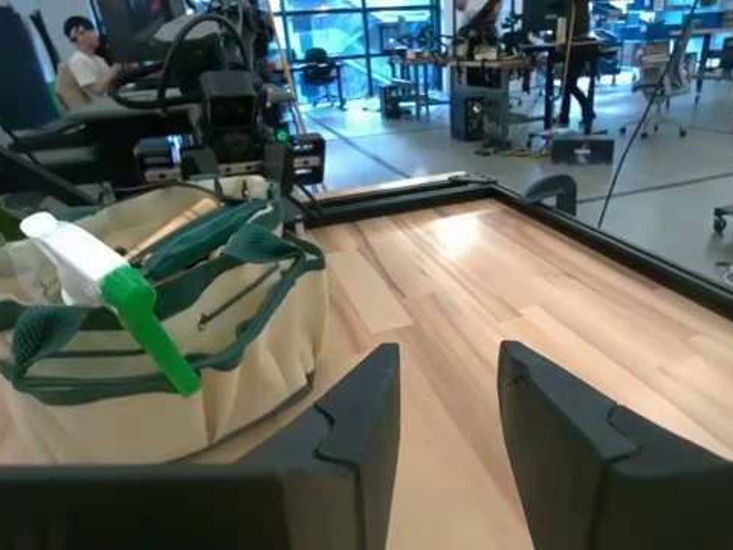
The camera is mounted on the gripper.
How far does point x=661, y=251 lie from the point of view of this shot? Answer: 242.9 centimeters
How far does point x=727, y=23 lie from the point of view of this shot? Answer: 444.5 centimeters
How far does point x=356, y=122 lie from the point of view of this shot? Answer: 571.2 centimeters
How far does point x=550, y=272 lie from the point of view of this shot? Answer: 52.3 centimeters
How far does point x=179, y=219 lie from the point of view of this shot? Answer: 35.9 centimeters
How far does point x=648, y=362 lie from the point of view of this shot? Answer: 36.7 centimeters
